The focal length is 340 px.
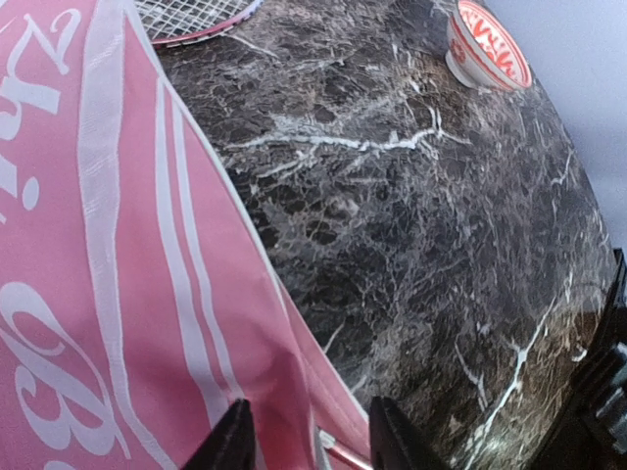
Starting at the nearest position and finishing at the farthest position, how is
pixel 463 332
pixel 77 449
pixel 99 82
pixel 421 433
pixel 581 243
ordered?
pixel 77 449 < pixel 99 82 < pixel 421 433 < pixel 463 332 < pixel 581 243

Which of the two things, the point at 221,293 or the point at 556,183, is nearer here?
the point at 221,293

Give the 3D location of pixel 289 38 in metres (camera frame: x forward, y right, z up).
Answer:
(0.228, -0.012, 0.151)

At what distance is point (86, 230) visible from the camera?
0.118 meters

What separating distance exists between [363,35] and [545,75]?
458mm

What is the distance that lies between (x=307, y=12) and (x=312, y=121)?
120 millimetres

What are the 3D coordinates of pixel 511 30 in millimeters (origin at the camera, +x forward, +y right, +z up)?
(483, 401, 398)

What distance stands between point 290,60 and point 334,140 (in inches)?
2.79

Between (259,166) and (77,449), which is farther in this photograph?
(259,166)

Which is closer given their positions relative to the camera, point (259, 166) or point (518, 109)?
point (259, 166)

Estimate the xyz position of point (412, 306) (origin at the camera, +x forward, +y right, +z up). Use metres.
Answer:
(0.211, 0.071, -0.047)

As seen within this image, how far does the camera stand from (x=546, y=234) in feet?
1.031

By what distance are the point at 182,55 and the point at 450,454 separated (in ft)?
1.103

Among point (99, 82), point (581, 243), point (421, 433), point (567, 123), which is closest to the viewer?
point (99, 82)

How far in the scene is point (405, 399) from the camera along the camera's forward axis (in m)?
0.192

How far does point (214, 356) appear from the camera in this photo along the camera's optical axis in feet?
0.409

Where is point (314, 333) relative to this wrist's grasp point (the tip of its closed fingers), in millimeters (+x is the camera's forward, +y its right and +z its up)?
(87, 3, 1)

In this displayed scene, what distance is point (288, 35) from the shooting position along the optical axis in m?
0.228

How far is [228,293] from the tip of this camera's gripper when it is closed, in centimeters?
5.8

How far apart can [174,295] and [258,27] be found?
0.669 ft

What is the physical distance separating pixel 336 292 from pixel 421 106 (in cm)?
18.5

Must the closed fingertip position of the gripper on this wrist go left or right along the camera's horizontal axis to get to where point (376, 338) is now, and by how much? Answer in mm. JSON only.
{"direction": "right", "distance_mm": 41}

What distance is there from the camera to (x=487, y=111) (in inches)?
12.63

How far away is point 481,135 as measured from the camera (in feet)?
0.981

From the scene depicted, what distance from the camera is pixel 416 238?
0.742 ft

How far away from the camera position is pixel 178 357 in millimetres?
123

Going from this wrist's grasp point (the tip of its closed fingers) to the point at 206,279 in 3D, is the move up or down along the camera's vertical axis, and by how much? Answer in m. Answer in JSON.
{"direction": "up", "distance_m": 0.037}
